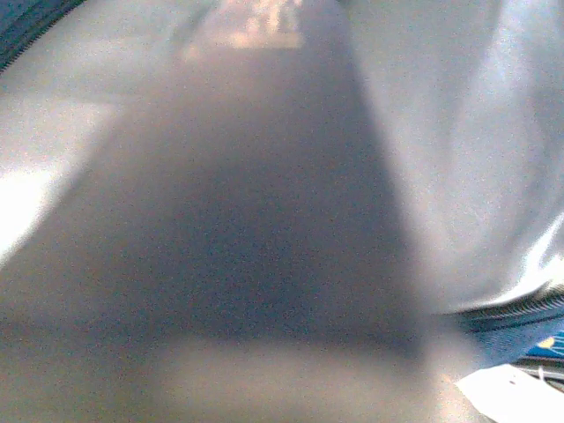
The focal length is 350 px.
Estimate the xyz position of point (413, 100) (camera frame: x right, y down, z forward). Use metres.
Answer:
(0.064, -0.054, 0.169)

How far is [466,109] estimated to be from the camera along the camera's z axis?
6.50 inches

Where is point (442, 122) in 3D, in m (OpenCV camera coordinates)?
(0.077, -0.043, 0.166)

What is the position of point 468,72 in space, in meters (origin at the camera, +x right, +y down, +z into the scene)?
(0.089, -0.067, 0.165)

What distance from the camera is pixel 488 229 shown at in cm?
15.8

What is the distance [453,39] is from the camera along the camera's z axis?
0.543 ft

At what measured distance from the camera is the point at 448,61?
167 mm

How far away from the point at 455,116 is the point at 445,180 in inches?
1.25

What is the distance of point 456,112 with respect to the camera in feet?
0.54

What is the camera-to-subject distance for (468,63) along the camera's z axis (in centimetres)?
16.5

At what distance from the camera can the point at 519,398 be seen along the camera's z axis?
371mm

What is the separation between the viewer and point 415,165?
0.16m

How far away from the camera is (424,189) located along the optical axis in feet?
0.53
